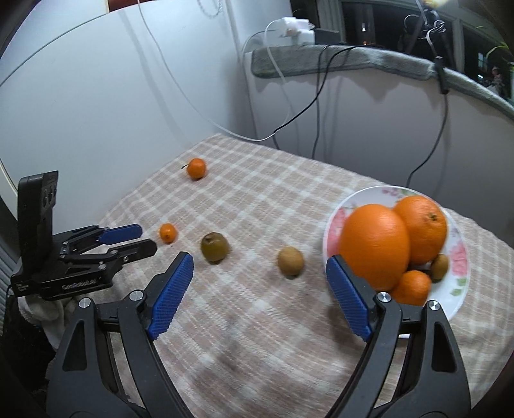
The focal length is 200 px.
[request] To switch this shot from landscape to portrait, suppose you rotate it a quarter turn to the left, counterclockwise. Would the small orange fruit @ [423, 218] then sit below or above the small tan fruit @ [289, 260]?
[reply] above
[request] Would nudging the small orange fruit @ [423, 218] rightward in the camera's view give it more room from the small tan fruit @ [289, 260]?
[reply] yes
